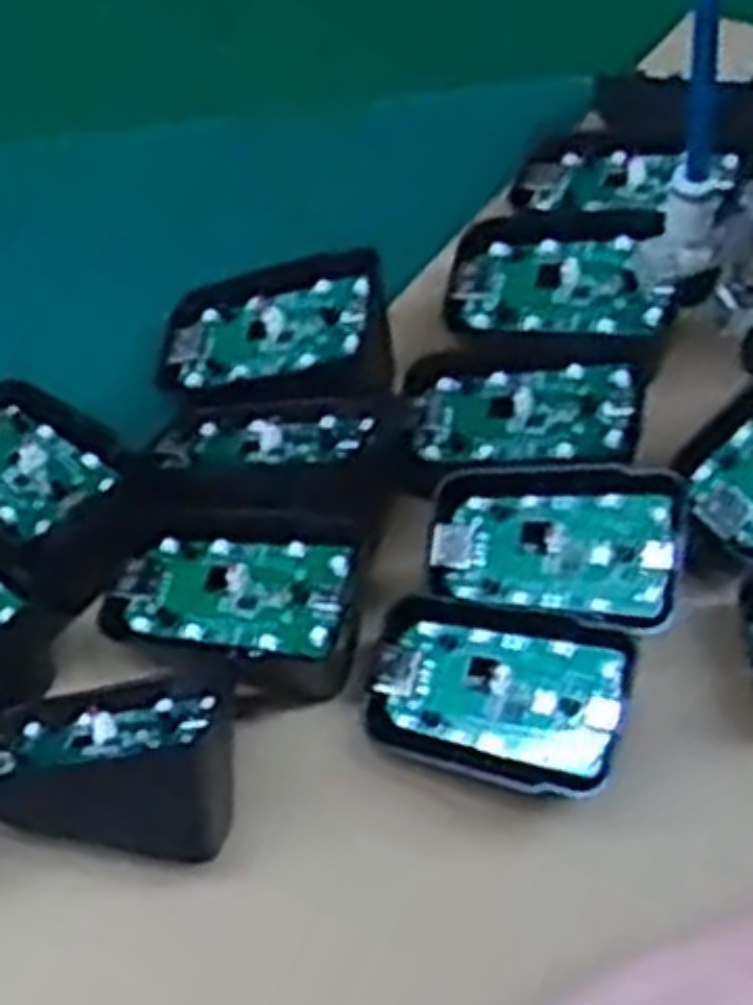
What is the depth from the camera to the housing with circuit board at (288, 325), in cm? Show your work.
Edges: (161, 347), (390, 333)
True size across the view ≈ 6.9 cm
Size in the image = √((390 - 161)² + (347 - 333)²) = 229 px
Focal length ≈ 1430 px
Depth = focal length × true size / size in the image = 1430 × 6.9 / 229 = 43.1 cm
